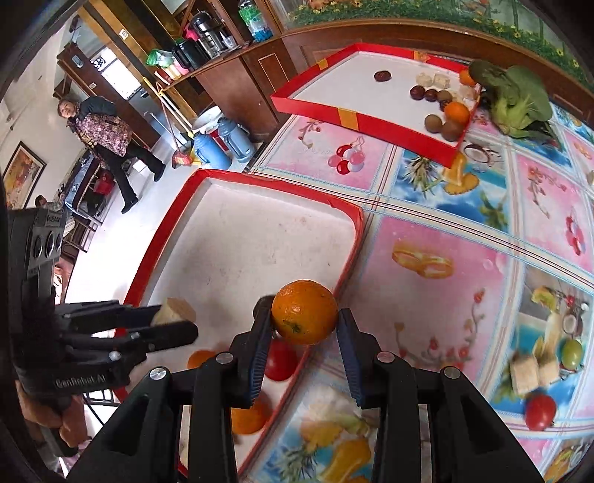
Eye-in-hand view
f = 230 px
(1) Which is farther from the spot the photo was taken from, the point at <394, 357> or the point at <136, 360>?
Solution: point at <136, 360>
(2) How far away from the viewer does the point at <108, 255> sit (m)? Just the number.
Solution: 1.85
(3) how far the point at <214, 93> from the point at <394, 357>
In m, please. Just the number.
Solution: 1.62
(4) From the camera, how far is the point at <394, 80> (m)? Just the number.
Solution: 0.26
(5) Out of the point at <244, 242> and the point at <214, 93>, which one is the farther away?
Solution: point at <214, 93>
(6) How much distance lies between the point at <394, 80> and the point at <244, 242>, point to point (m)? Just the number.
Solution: 0.33
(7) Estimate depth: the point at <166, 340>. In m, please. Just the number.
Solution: 0.12
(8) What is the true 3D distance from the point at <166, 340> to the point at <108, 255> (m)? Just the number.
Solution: 2.69
